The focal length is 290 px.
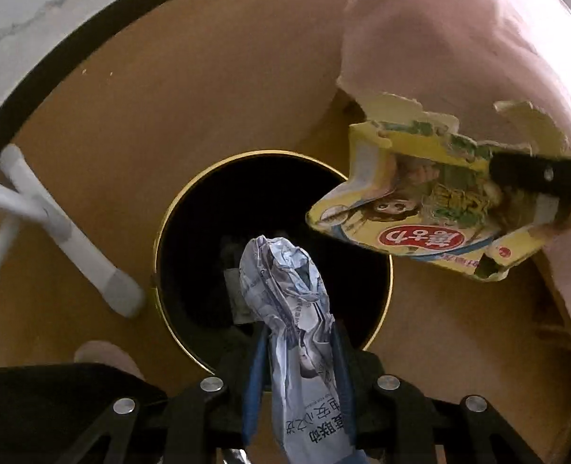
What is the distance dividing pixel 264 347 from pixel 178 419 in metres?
0.046

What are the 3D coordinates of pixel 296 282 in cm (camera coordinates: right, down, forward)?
(0.4, 2.0, 11.2)

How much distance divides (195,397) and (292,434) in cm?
3.9

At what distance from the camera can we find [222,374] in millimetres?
82

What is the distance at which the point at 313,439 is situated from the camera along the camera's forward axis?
0.078m

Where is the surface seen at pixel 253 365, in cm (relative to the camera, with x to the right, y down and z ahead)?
(-1.1, 4.2, 8.5)

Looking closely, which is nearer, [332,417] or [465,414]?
[465,414]

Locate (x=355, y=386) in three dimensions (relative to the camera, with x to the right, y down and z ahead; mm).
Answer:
(20, 44, 73)

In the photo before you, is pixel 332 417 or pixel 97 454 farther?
pixel 332 417

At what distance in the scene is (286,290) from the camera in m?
0.111

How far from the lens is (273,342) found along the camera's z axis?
0.100 metres

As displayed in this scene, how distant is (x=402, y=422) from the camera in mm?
54

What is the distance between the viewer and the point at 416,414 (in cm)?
5.6

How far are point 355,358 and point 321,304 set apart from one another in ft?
0.100

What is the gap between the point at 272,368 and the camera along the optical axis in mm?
96

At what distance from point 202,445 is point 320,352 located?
0.058 meters

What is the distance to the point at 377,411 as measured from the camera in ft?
0.206

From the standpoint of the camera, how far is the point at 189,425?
0.055 m

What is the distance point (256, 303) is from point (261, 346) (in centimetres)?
2.0
